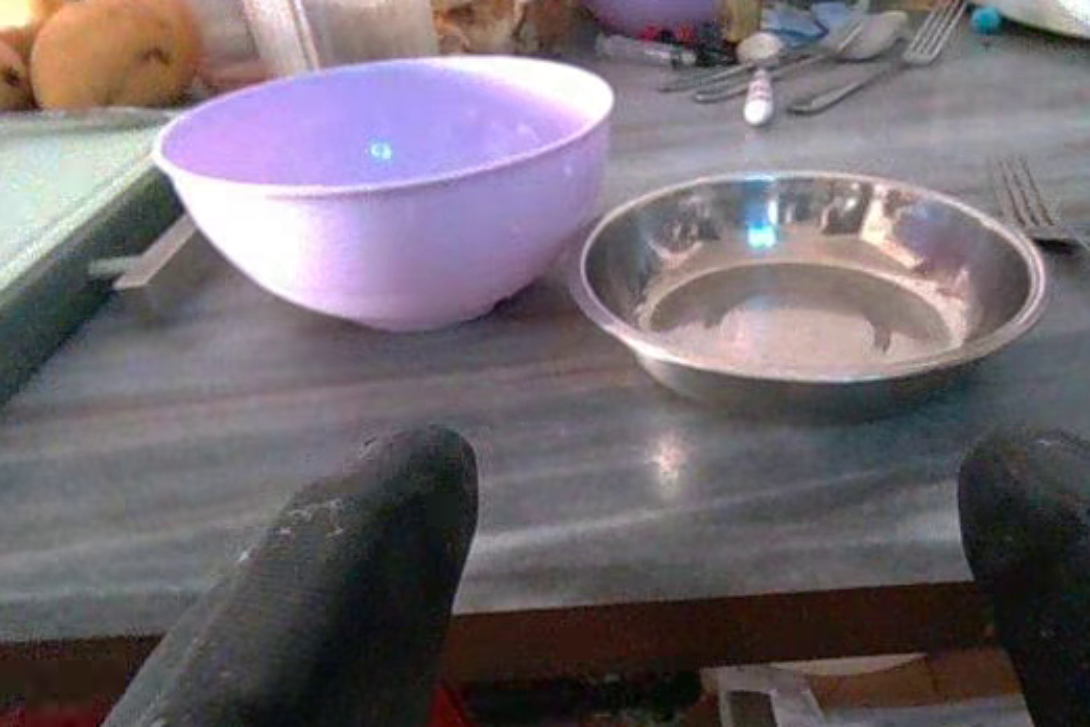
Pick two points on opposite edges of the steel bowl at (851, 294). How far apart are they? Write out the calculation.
Actual size ≈ 13.6 cm
Edge pixels: (573, 280), (1044, 304)
Apparent size = √((1044 − 573)² + (304 − 280)²) = 472 px
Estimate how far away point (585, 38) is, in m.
0.59
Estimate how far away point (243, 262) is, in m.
0.26
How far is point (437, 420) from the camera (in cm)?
24.8
